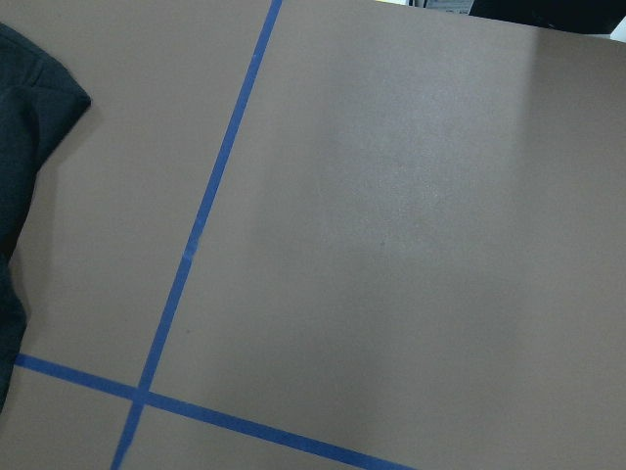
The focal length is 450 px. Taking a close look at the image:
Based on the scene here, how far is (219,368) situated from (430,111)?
285 millimetres

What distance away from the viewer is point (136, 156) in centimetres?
41.3

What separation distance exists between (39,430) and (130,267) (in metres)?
0.142

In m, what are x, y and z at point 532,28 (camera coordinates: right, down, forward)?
(0.204, -0.191, 0.422)

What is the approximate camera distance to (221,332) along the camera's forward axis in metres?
0.365

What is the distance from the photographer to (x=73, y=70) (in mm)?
443

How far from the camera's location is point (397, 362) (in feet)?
1.151

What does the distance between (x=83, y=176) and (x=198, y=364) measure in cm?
20.2

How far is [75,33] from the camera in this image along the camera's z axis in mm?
455

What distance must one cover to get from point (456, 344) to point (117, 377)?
26.9cm

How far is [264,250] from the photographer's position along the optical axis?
1.251 feet

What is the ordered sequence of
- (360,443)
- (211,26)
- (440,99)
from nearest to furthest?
(360,443)
(440,99)
(211,26)

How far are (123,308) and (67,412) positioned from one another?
0.292 feet

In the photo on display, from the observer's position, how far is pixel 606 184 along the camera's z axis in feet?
1.240

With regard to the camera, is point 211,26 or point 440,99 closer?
point 440,99

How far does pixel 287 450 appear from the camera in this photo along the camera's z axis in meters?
0.339

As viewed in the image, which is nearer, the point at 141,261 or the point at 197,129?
the point at 141,261

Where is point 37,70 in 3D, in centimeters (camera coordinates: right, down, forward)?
(-26.8, -15.7, 43.6)

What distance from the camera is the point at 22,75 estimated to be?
0.438 m

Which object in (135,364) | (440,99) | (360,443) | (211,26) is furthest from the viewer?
(211,26)

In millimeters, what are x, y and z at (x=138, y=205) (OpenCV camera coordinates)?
(-155, -25, 400)

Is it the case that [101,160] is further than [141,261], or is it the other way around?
[101,160]

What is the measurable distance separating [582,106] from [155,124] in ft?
1.264
